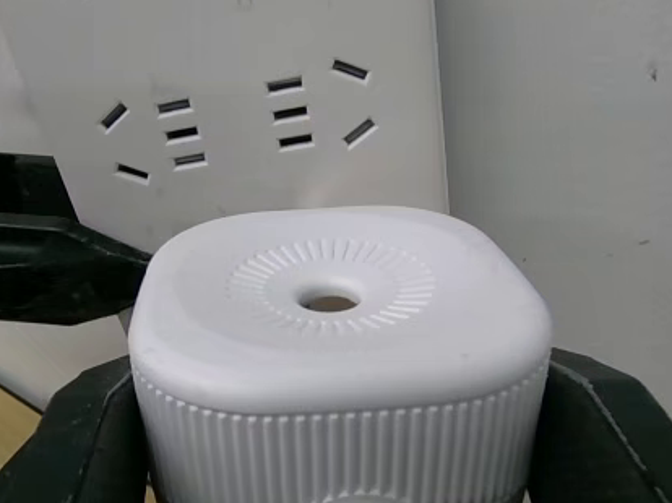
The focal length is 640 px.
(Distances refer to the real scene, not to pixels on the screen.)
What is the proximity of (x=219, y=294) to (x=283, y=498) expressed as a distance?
2.9cm

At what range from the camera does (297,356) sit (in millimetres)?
71

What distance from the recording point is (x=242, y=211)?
141 millimetres

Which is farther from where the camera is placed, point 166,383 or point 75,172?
point 75,172

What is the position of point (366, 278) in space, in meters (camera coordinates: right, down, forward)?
(0.004, 0.004, 0.095)

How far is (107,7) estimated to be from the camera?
4.71 inches

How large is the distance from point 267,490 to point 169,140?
0.09m

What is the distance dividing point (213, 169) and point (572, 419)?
8.8cm

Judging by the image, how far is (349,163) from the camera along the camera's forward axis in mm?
138

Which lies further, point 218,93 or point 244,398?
point 218,93

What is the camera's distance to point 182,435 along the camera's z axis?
0.07 m

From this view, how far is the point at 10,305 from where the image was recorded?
0.452ft

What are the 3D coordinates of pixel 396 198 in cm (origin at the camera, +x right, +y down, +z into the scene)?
(1.3, -1.1, 14.3)

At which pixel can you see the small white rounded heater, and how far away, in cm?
(341, 383), 6.9 cm

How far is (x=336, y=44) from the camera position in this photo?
127 millimetres

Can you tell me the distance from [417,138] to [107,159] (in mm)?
66

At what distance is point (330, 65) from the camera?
0.422 feet

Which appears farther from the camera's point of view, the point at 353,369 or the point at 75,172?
the point at 75,172
